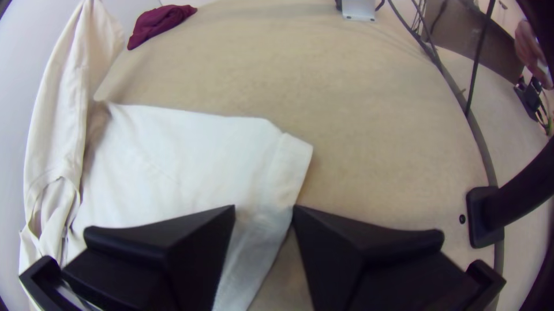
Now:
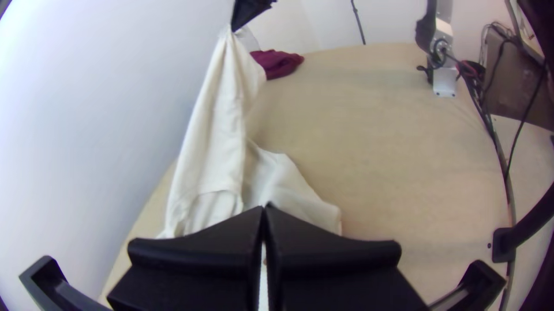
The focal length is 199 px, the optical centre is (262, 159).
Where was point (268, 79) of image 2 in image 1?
[155, 34]
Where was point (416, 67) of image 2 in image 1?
[328, 0]
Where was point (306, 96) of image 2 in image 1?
[181, 40]
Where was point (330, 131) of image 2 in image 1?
[190, 68]
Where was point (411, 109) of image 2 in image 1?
[309, 31]
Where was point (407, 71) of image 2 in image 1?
[314, 3]
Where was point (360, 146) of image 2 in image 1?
[220, 77]
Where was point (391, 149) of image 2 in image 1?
[266, 74]
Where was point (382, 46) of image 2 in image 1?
out of view
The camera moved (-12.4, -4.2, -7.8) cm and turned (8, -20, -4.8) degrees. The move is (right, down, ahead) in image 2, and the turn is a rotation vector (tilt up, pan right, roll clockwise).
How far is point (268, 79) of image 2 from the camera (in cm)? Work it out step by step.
In image 1: (155, 34)
Lens distortion: too large to triangulate
Estimated depth ≈ 61.5 cm
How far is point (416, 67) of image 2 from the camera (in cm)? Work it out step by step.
In image 1: (328, 0)
Lens distortion: too large to triangulate
Estimated depth ≈ 34.3 cm
